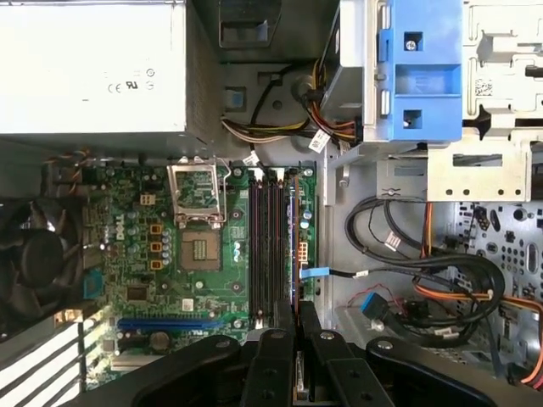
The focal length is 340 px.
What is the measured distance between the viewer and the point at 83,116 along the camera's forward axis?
0.660ft

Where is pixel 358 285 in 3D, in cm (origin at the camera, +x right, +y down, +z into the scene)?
(9.3, 8.4, 35.9)

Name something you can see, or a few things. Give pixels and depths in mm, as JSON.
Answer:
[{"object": "socket", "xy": [197, 245], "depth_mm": 346}, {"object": "fan", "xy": [38, 263], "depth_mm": 246}]

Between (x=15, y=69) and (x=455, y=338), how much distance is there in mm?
359

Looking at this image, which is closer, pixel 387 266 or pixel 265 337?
pixel 265 337

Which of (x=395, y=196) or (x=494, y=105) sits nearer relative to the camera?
(x=494, y=105)

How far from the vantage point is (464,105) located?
195 mm

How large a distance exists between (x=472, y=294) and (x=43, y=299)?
34.0 centimetres

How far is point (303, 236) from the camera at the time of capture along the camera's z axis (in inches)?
13.53

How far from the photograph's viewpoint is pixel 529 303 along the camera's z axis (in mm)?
245

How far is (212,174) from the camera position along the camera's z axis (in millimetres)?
323

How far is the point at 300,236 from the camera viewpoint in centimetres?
34.4

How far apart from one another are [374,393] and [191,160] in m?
0.28

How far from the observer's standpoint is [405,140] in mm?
191

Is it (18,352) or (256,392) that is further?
(18,352)

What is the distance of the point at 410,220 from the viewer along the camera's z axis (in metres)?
0.35

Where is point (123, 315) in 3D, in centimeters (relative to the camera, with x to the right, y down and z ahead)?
(-15.8, 11.4, 35.3)

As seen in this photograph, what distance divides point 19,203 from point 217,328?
214 mm
